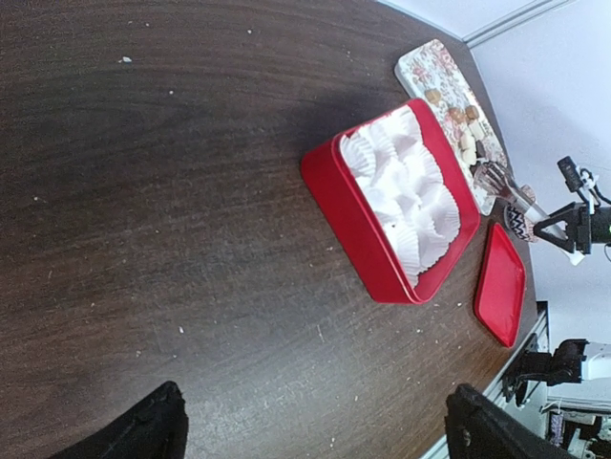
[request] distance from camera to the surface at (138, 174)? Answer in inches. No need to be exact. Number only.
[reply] 9
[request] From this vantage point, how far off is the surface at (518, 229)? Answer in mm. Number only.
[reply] 527
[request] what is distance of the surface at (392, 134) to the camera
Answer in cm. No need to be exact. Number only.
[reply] 36
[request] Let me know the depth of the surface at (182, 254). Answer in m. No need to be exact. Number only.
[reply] 0.24
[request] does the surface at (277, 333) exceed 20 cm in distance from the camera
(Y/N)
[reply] Y
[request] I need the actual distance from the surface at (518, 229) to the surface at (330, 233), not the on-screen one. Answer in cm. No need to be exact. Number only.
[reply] 43
